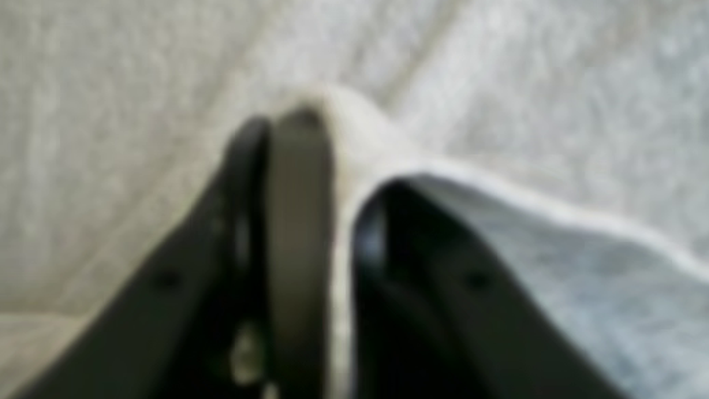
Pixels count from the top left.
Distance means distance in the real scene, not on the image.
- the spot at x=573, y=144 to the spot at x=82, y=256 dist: 208 mm
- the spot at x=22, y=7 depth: 380 mm
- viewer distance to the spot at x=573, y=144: 197 mm
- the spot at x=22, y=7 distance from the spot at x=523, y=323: 374 mm
